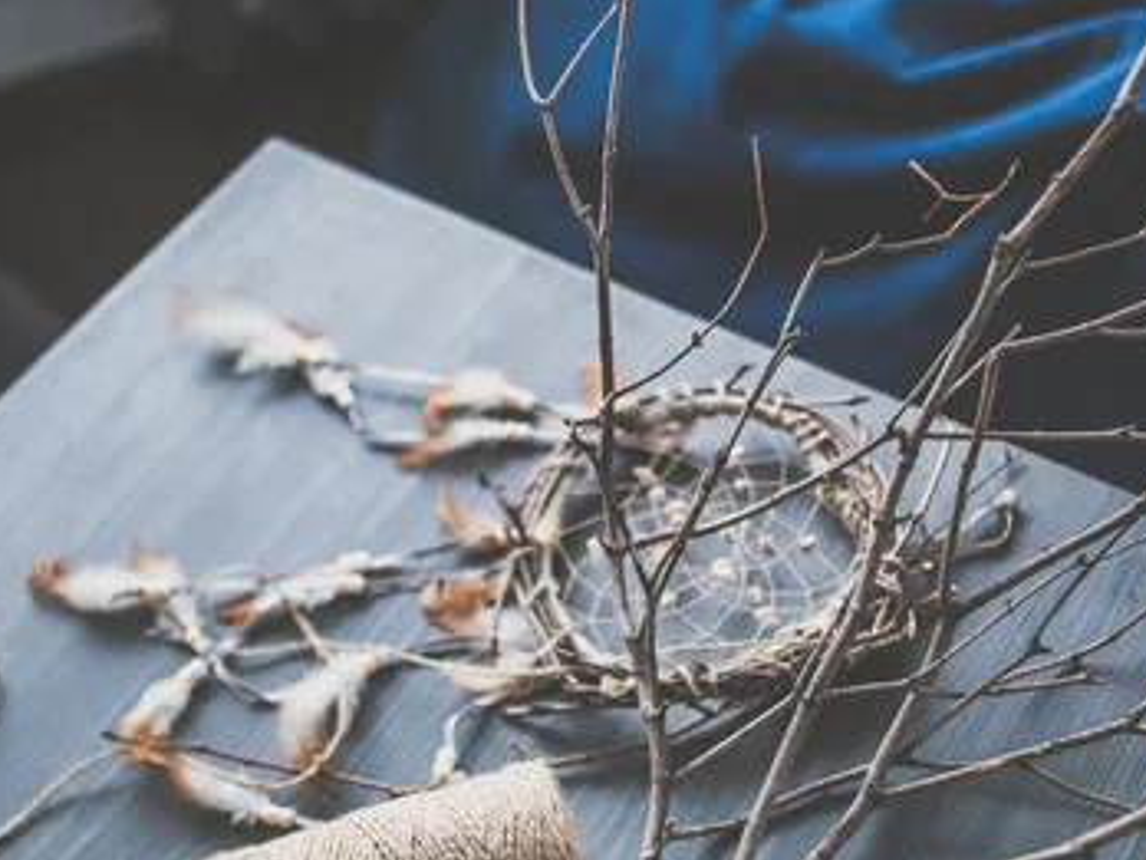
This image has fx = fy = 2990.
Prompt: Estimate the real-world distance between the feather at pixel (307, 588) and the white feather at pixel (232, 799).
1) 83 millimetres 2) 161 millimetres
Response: 1)

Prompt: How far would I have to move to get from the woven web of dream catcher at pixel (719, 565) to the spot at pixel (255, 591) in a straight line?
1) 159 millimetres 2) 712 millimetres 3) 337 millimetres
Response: 1)

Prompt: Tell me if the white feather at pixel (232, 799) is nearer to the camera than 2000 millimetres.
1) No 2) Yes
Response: 2)

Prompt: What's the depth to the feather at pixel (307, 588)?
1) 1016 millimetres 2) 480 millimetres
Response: 1)

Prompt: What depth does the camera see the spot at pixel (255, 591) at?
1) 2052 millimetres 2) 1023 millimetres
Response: 2)

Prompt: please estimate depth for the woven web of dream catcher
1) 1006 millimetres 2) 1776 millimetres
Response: 1)

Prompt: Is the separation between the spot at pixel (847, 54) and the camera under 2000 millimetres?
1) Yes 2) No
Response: 1)

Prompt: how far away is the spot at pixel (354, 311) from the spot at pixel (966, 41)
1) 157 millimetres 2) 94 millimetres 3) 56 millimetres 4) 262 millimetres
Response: 4)

